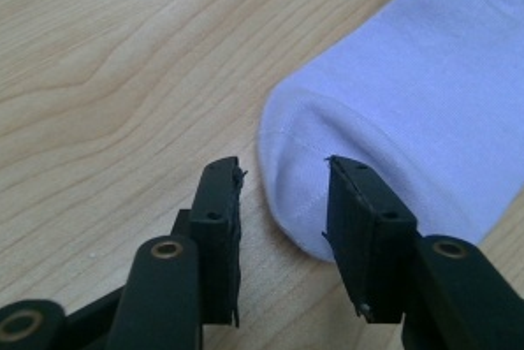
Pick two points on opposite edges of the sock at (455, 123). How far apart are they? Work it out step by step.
Actual span: about 8.5 cm
Endpoints: (369, 20), (514, 194)
Apparent span = sqrt((514 - 369)^2 + (194 - 20)^2) = 226 px
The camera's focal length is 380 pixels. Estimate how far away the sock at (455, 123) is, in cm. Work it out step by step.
Distance = focal length * actual span / apparent span = 380 * 8.5 / 226 = 14.3 cm
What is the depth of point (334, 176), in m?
0.09
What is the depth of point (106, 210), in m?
0.12
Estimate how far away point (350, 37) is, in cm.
15.2
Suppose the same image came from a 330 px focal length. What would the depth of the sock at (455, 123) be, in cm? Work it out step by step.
Distance = focal length * actual span / apparent span = 330 * 8.5 / 226 = 12.4 cm
